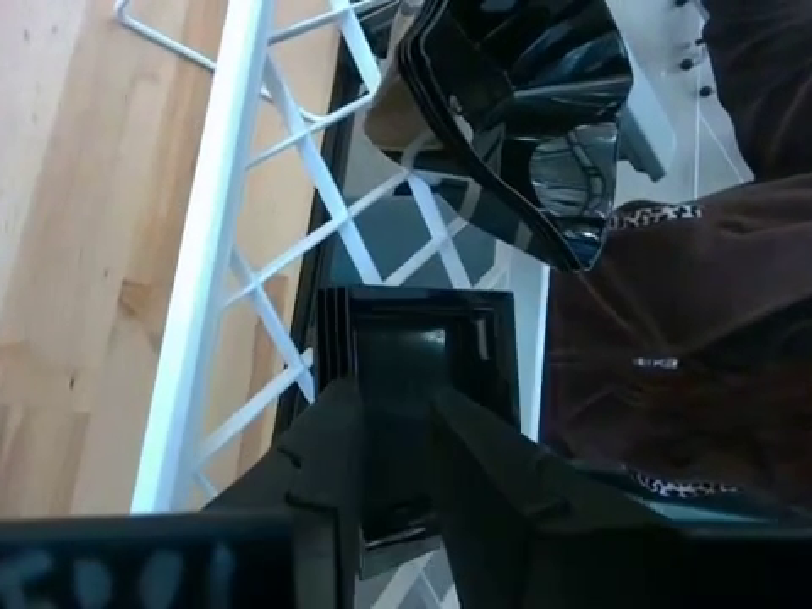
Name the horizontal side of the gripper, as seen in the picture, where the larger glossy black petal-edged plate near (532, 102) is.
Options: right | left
right
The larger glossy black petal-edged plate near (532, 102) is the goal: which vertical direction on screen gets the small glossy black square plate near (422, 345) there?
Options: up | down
up
